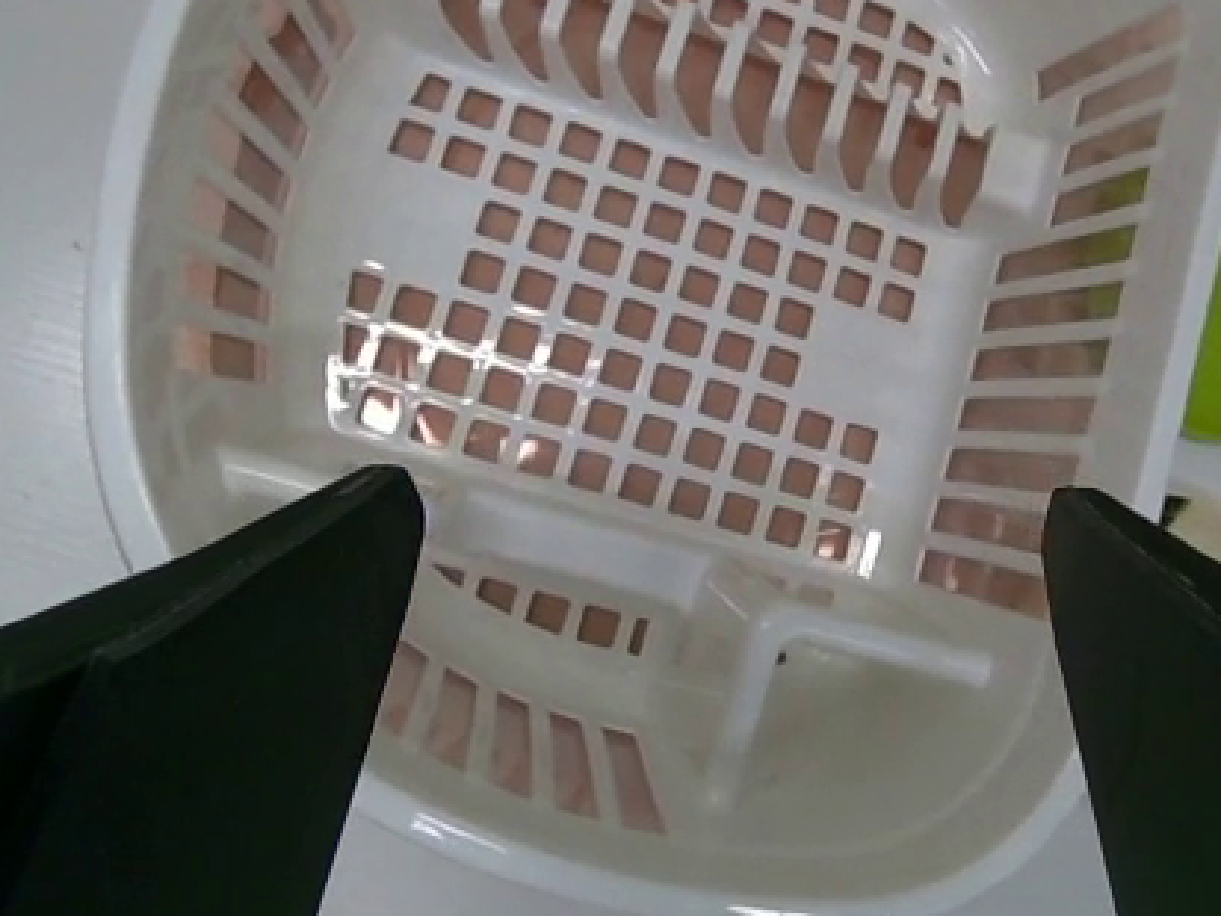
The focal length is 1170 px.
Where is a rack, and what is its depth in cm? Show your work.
Position in the image: (716, 873)
Edges: (124, 114), (1188, 380)
Apparent span = √((1188 − 124)² + (380 − 114)²) = 1097 px
Physical span ≈ 32.5 cm
Depth = focal length × physical span / apparent span = 1170 × 32.5 / 1097 = 34.7 cm
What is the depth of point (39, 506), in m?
0.44
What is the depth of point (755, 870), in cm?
34.4
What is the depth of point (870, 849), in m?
0.36
